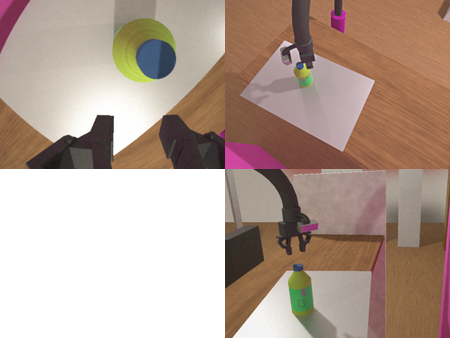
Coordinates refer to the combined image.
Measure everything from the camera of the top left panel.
**Is the bottle within a radius of 3 inches around the gripper fingertips? Return a boolean.**
true

